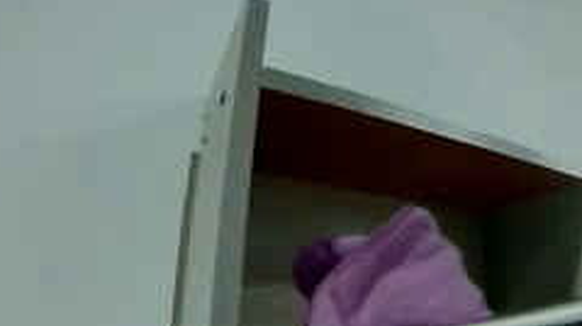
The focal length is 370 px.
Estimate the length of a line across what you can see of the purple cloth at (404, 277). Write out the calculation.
Actual size: about 7.0 cm
Opposite edges: (308, 310), (460, 258)
Size in pixels = sqrt((460 - 308)^2 + (310 - 258)^2) = 161 px
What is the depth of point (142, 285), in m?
0.25
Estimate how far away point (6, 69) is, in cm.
24.1
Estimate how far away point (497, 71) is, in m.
0.49
